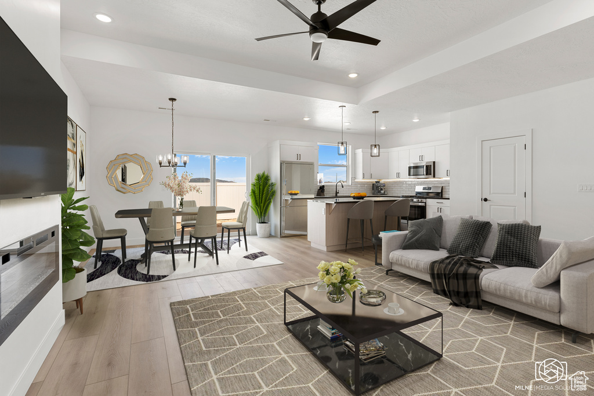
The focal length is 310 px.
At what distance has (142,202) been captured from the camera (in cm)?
613

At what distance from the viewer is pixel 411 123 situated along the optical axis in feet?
23.4

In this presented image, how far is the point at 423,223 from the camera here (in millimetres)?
3900

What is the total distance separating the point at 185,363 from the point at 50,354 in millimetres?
982

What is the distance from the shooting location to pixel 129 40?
367 cm

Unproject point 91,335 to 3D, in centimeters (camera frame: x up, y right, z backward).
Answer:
(-108, -160, -239)

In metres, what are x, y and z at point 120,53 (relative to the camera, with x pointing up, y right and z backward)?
(1.75, -2.13, -3.69)

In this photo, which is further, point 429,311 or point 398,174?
point 398,174

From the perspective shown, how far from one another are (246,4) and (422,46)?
2217 millimetres

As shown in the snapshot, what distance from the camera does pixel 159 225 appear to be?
4148 mm

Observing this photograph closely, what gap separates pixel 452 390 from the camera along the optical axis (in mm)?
1749

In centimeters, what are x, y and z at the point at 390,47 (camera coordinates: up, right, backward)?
(188, 117, -384)

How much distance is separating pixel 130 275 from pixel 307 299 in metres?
2.76

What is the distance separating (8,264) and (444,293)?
11.2 feet

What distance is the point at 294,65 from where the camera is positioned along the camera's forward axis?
4418 mm

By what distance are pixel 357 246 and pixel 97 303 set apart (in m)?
4.17

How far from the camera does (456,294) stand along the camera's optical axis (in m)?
2.97

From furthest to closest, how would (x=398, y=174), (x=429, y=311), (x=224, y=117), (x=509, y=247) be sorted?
(x=398, y=174), (x=224, y=117), (x=509, y=247), (x=429, y=311)

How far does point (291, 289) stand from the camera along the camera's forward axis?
8.26 feet

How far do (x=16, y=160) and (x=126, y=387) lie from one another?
54.3 inches

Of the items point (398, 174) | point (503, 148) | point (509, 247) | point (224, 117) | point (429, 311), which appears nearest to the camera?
point (429, 311)

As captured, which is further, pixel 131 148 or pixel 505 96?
pixel 131 148
